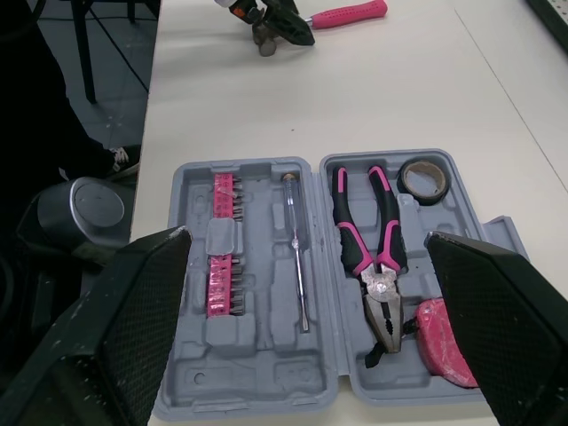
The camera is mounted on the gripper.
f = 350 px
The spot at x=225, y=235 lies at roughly 27 cm from the camera.
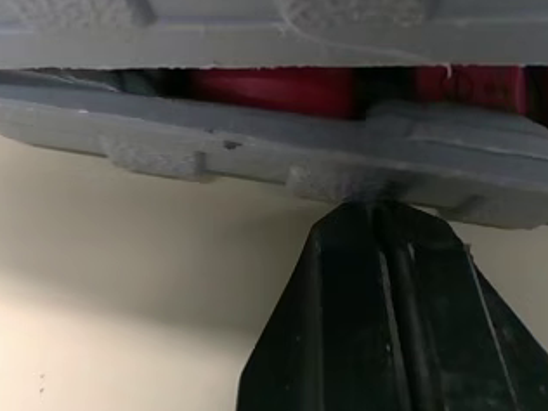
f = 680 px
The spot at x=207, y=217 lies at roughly 10 cm from the camera.
